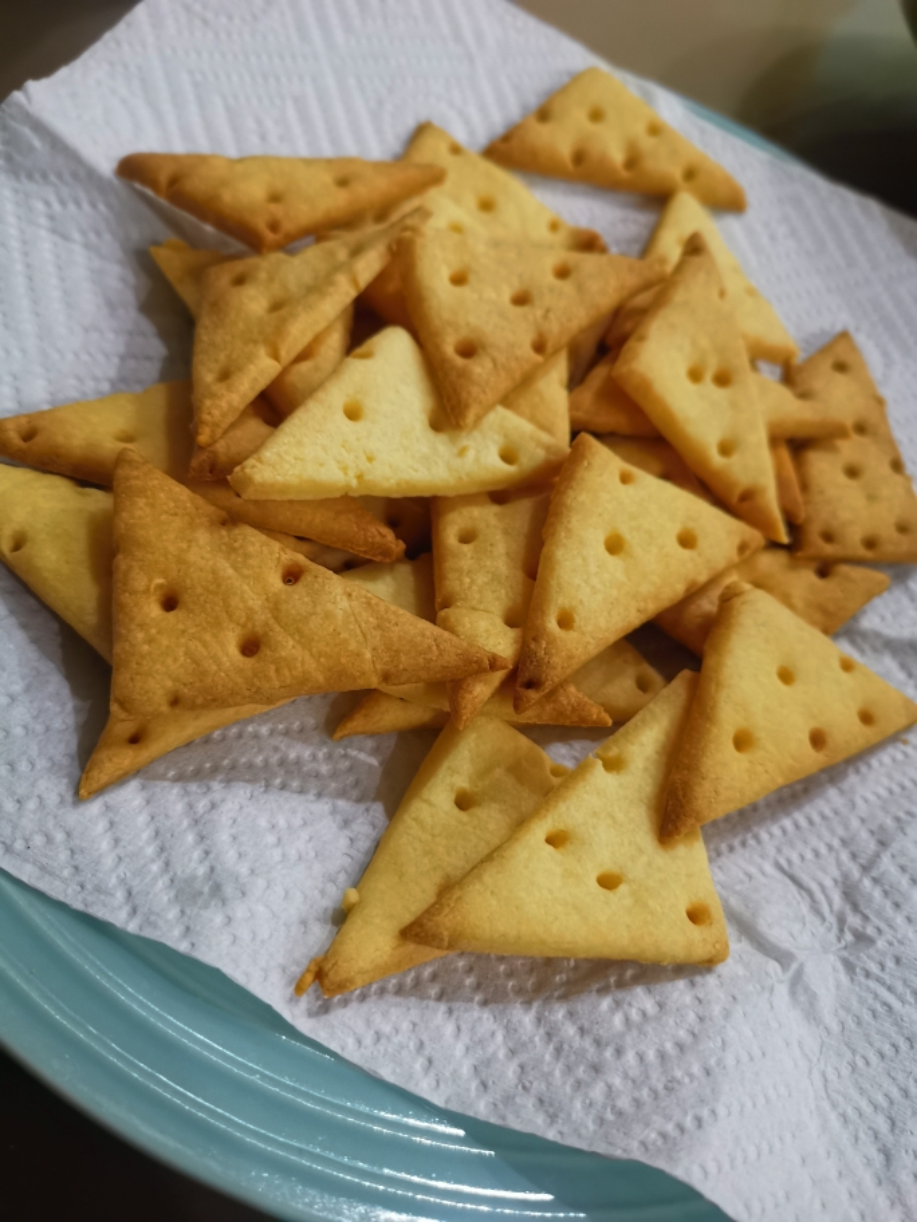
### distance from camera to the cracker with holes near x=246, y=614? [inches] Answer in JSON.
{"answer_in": 8.0}

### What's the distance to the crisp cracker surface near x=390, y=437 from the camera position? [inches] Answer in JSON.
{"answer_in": 8.8}

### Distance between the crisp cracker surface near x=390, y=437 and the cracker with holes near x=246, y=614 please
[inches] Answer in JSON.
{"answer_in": 1.6}

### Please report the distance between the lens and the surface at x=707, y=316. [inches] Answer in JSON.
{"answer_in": 10.1}

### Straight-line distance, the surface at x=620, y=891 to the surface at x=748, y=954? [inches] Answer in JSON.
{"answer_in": 1.0}

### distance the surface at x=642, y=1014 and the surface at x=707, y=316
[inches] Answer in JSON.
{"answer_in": 5.2}

